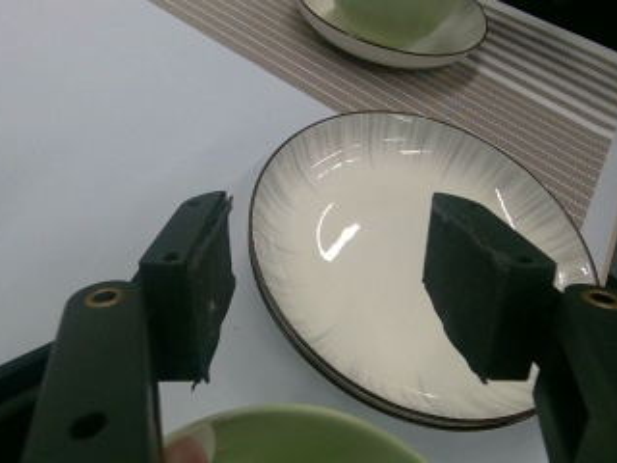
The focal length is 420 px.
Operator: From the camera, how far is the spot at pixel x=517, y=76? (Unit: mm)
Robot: 390 mm
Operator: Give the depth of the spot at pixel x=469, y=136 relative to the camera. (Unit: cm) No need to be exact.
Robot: 26 cm
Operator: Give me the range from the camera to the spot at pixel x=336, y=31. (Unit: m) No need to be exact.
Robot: 0.33 m
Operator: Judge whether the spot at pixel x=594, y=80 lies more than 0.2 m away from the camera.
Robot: yep
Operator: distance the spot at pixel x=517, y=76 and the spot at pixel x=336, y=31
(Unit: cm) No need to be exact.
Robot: 18 cm
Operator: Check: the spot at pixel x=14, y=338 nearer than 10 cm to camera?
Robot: nope
